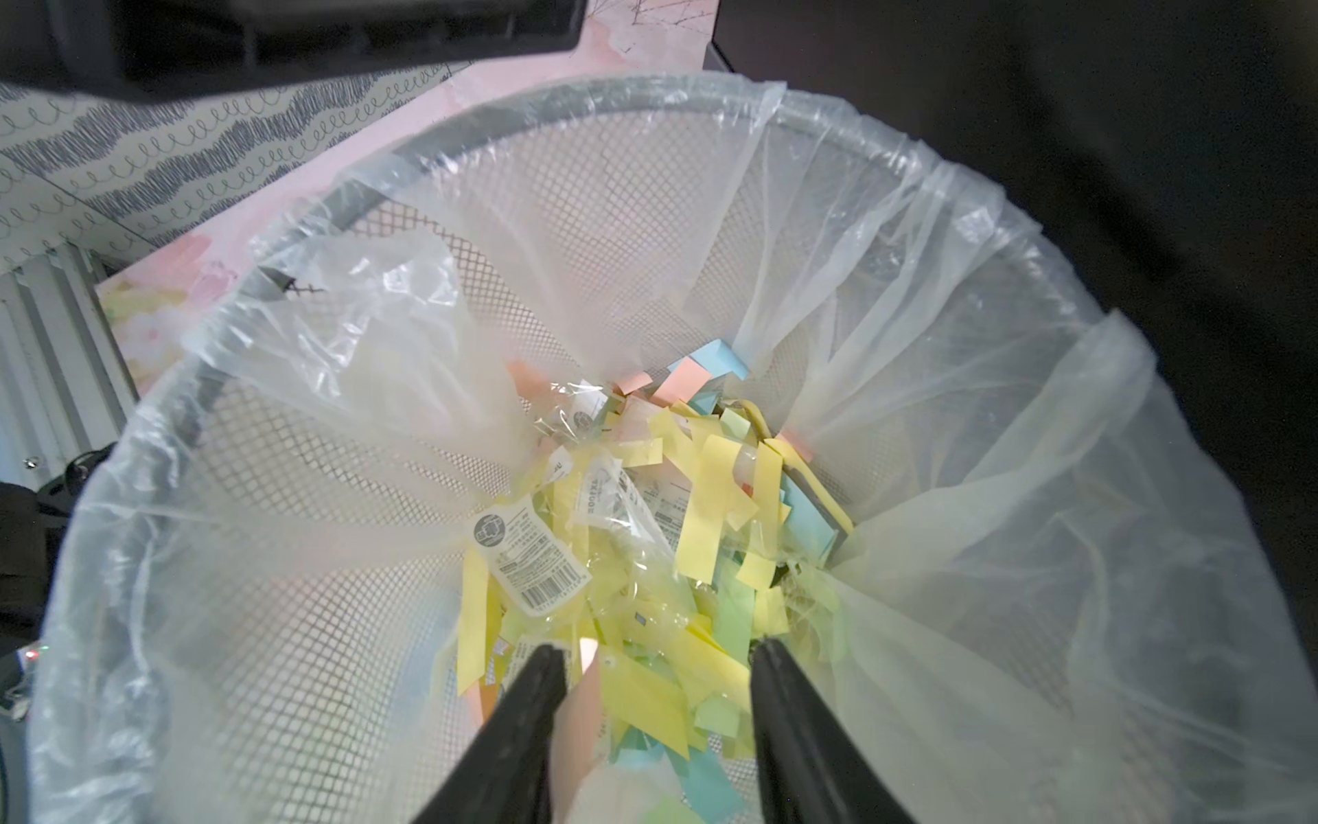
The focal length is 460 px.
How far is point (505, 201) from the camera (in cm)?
14.0
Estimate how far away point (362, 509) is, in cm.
16.0
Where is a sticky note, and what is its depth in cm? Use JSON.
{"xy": [642, 699], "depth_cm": 19.5}
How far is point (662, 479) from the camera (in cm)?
24.1
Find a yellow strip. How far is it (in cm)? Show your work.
Position in the image: (707, 507)
Edge pixels: (692, 577), (720, 436)
Span in pixels = √((720 − 692)² + (577 − 436)²) = 144 px
Real span ≈ 7.0 cm
Depth = focal length × real span ÷ span in pixels = 460 × 7.0 ÷ 144 = 22.4 cm
